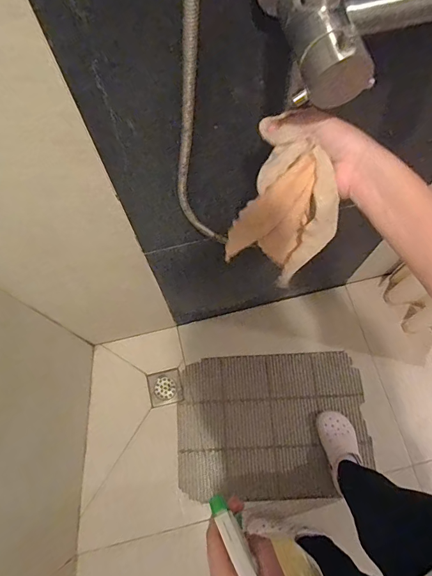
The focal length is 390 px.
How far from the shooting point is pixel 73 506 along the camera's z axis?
105.2 centimetres

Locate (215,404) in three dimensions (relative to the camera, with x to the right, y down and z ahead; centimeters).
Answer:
(-0.1, 36.5, 123.0)

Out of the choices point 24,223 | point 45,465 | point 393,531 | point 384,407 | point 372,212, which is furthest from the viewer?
point 384,407

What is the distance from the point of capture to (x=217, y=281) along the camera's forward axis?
1156mm

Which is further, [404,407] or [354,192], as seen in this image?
[404,407]

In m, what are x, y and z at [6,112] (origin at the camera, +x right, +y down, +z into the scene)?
(-0.219, -0.184, 0.411)

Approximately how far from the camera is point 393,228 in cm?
34.7

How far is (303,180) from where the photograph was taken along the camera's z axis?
0.369 meters

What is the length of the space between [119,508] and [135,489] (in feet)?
0.209

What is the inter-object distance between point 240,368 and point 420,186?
989 mm

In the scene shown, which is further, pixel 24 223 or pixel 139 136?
pixel 24 223

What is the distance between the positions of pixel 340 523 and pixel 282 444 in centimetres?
24.7

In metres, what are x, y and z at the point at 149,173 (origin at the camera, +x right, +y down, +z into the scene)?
(-0.093, -0.160, 0.549)

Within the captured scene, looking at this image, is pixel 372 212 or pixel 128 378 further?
pixel 128 378

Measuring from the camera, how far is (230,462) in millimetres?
1171

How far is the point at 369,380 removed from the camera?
4.048ft

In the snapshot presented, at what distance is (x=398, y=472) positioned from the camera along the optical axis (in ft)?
3.754

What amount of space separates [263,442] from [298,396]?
17.5cm

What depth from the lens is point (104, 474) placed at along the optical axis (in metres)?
1.142

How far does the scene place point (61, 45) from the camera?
1.166ft

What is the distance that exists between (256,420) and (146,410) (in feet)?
1.118

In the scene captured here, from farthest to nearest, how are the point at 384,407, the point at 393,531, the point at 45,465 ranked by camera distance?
1. the point at 384,407
2. the point at 393,531
3. the point at 45,465

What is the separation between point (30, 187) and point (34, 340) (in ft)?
1.451
